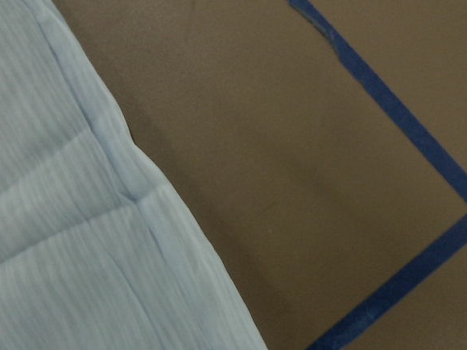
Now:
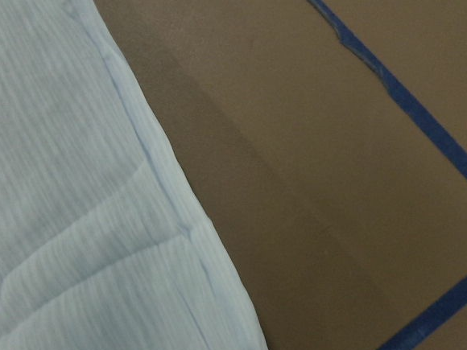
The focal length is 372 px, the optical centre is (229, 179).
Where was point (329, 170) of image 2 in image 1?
[275, 141]
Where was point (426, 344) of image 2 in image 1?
[375, 328]
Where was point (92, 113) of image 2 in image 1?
[16, 79]
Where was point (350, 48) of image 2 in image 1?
[300, 11]
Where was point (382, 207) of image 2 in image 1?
[331, 181]
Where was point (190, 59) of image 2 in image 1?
[126, 21]
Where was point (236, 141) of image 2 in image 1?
[175, 110]
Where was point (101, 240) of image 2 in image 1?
[21, 218]
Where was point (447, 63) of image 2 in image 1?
[402, 27]
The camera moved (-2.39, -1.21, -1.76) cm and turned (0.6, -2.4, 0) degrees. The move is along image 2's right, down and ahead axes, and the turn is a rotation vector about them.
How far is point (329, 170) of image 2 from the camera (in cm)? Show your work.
Same point in image 1: (275, 141)
Lens distortion: small
Corrected for the turn = (275, 141) rotated by (-0.6, 2.4, 0) degrees = (291, 145)
Parallax in x = 291 - 329 = -38 px
Pixels from centre = 291 - 229 = 62 px
Depth = (focal length * move right - pixels from centre * move ahead) / parallax = (372 * (-2.39) - 62 * (-1.76)) / (-38) = (-889.08 - (-109.12)) / (-38) = -779.96 / (-38) = 20.5 cm
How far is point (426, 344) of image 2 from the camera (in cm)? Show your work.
Same point in image 1: (375, 328)
Lens distortion: small
Corrected for the turn = (375, 328) rotated by (-0.6, 2.4, 0) degrees = (394, 335)
Parallax in x = 394 - 426 = -32 px
Pixels from centre = 394 - 229 = 165 px
Depth = (focal length * move right - pixels from centre * move ahead) / parallax = (372 * (-2.39) - 165 * (-1.76)) / (-32) = (-889.08 - (-290.4)) / (-32) = -598.68 / (-32) = 18.7 cm
